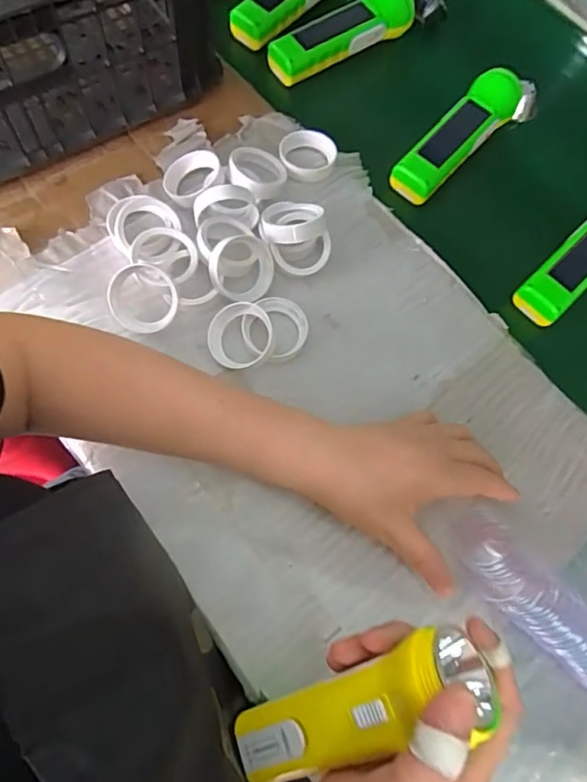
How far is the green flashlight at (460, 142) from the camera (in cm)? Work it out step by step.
Opposite edges: (392, 189), (527, 80)
Real span ~ 16.7 cm
Span in pixels = sqrt((527 - 392)**2 + (189 - 80)**2) = 174 px
Focal length ~ 530 px
Distance = focal length * real span / span in pixels = 530 * 16.7 / 174 = 50.9 cm
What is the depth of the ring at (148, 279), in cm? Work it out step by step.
Opposite edges: (106, 300), (179, 300)
Real span ~ 5.8 cm
Span in pixels = 179 - 106 = 73 px
Distance = focal length * real span / span in pixels = 530 * 5.8 / 73 = 42.1 cm
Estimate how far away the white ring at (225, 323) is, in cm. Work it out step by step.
Opposite edges: (240, 302), (240, 370)
Real span ~ 5.5 cm
Span in pixels = 370 - 302 = 68 px
Distance = focal length * real span / span in pixels = 530 * 5.5 / 68 = 42.9 cm
